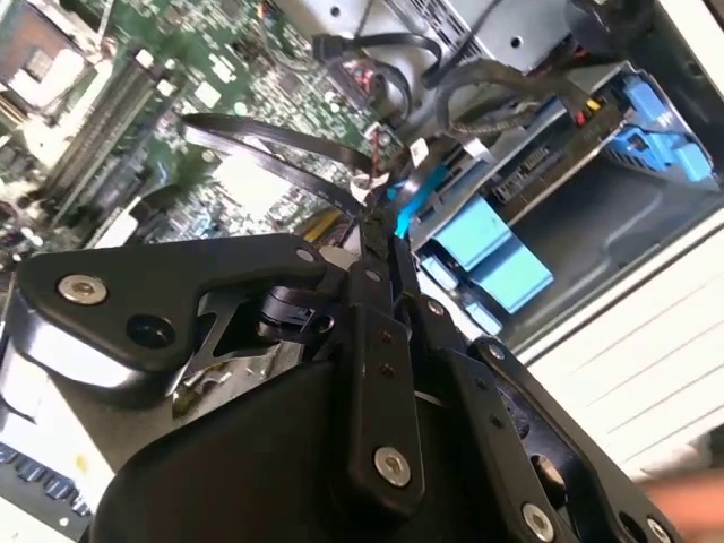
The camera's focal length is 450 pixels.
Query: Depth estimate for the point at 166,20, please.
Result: roughly 0.291 m
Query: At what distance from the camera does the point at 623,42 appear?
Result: roughly 0.178 m
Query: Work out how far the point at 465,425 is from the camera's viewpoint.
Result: roughly 0.080 m
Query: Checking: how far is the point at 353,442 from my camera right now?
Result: roughly 0.065 m
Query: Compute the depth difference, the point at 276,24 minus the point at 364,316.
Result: roughly 0.194 m
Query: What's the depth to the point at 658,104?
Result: roughly 0.167 m
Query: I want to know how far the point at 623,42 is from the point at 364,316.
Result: roughly 0.168 m
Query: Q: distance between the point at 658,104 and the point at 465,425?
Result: roughly 0.157 m
